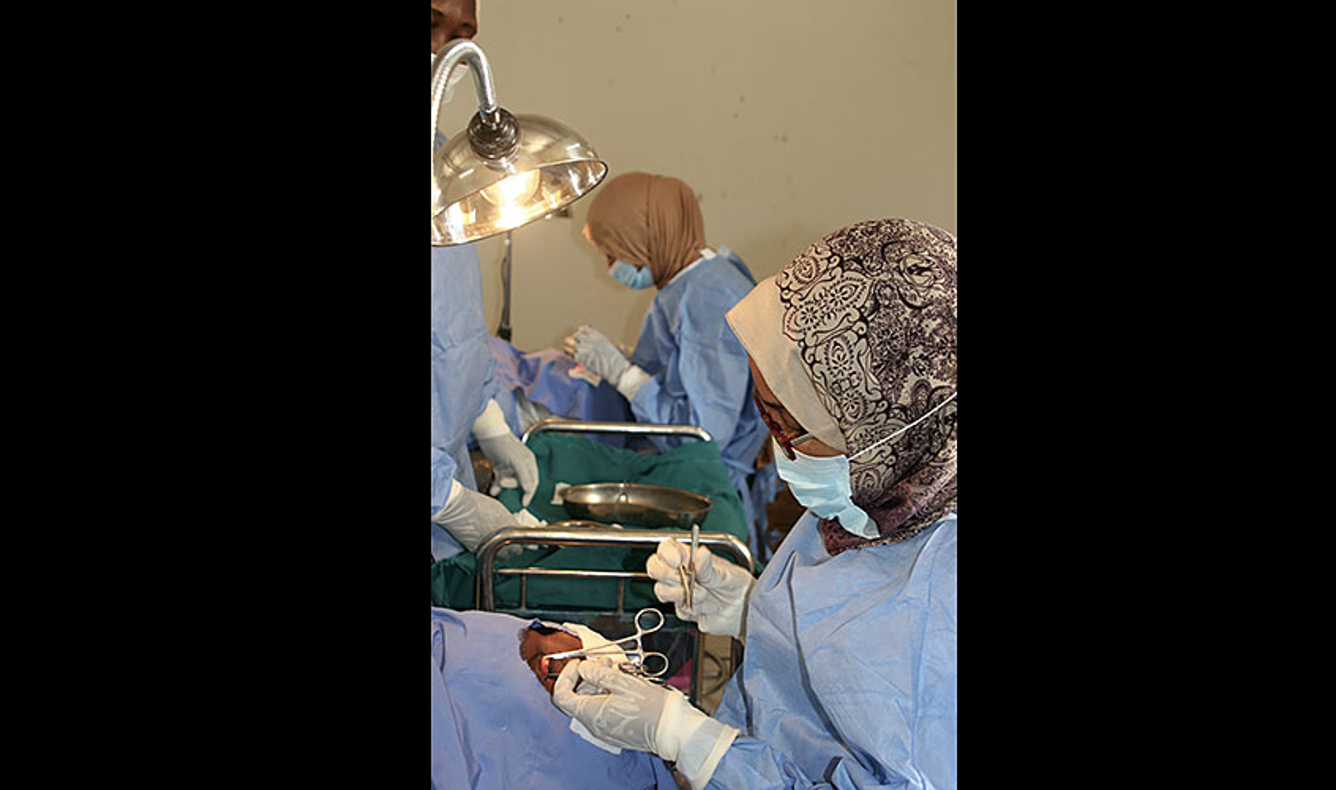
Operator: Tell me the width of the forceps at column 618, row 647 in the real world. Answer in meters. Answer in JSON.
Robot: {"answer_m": 0.06}
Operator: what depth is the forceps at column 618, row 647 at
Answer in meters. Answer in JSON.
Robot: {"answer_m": 1.37}
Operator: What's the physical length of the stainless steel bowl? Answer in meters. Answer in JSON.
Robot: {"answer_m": 0.25}
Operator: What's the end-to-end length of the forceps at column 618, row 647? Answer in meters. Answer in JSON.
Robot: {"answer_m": 0.14}
